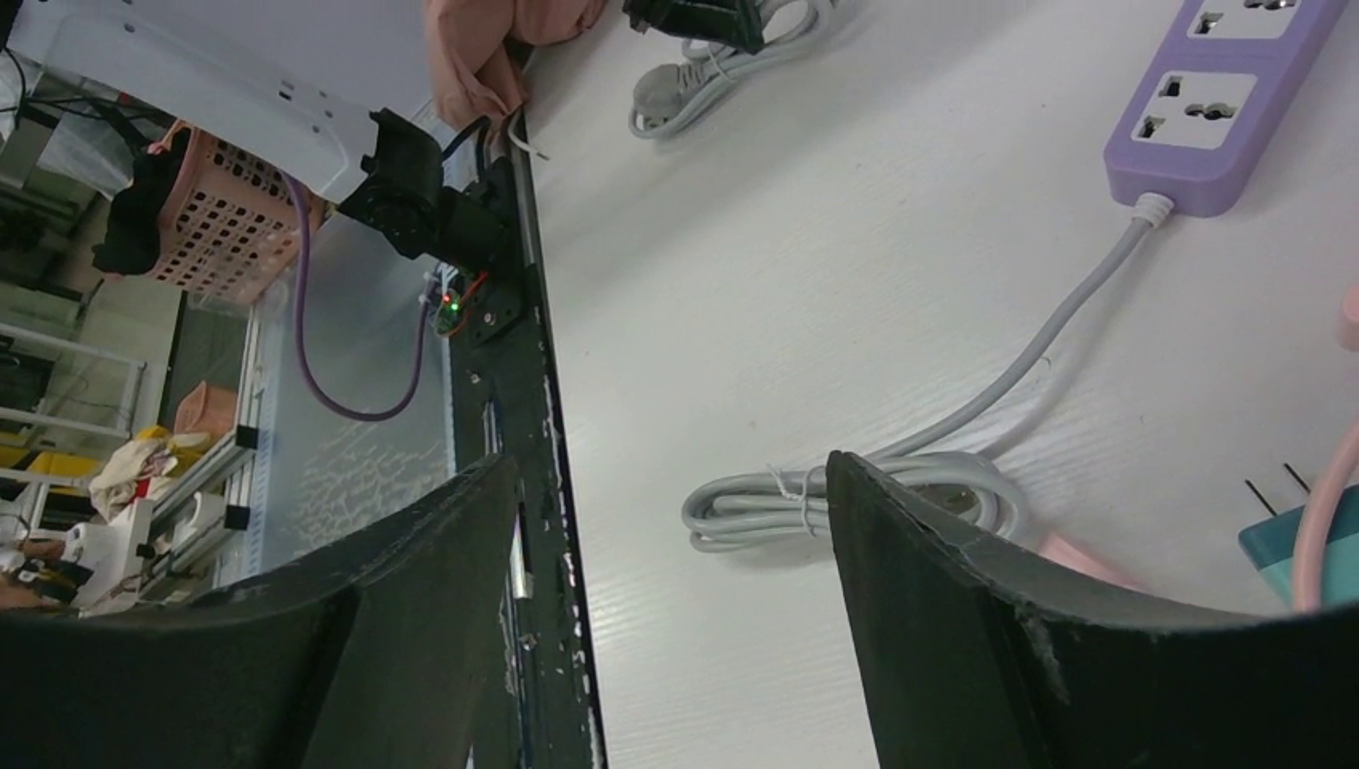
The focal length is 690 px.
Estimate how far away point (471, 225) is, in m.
0.59
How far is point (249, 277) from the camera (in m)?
0.96
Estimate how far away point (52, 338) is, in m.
4.16
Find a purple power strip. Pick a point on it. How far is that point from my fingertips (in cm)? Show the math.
Where the fingertips would meet: pixel (668, 465), depth: about 15.0 cm
Purple power strip: pixel (1196, 175), depth: about 27.9 cm
Forward = object depth - fingertip depth = 27.9 - 15.0 = 12.9 cm
Right of the fingertips: about 21.3 cm
Down from the fingertips: about -10.3 cm
Straight-line distance = sqrt(forward^2 + right^2 + down^2) = sqrt(12.9^2 + 21.3^2 + (-10.3)^2) = 26.9 cm
